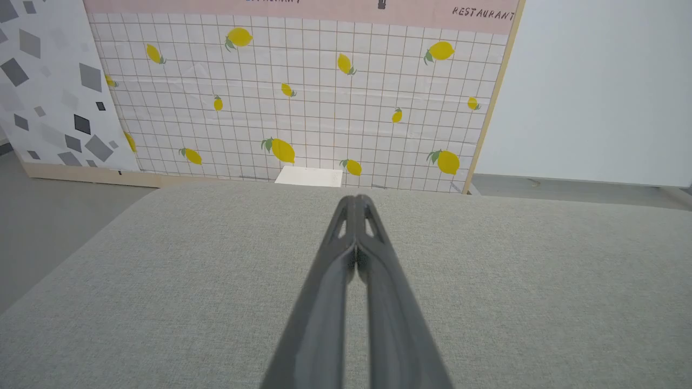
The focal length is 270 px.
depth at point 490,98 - 0.834 m.
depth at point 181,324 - 0.232 m.
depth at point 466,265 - 0.303 m.
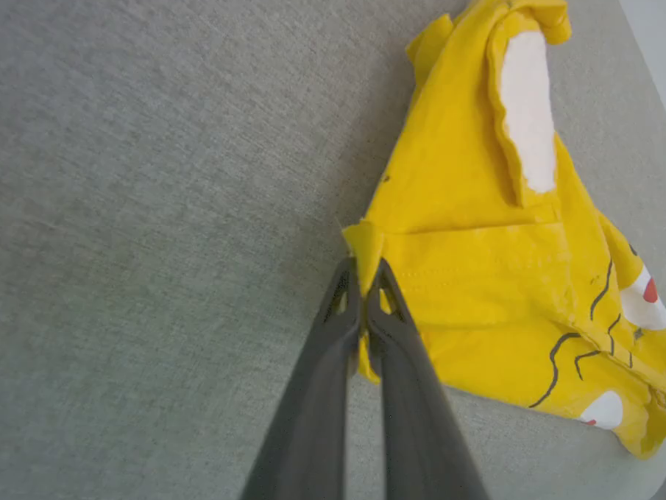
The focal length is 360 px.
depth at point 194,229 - 0.114 m.
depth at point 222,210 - 0.117 m.
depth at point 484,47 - 0.129 m.
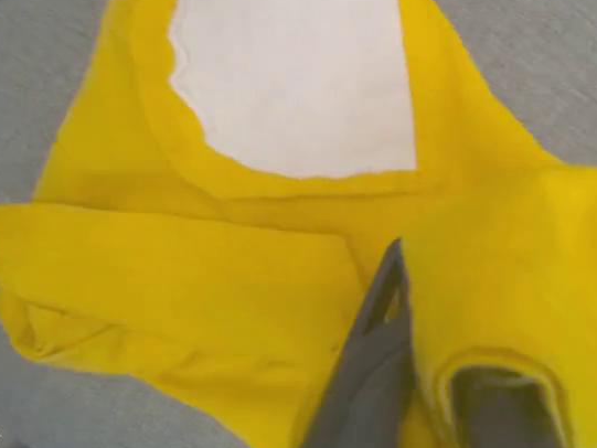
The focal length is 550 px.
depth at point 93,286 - 0.163 m.
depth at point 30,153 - 0.201 m.
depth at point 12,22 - 0.198 m.
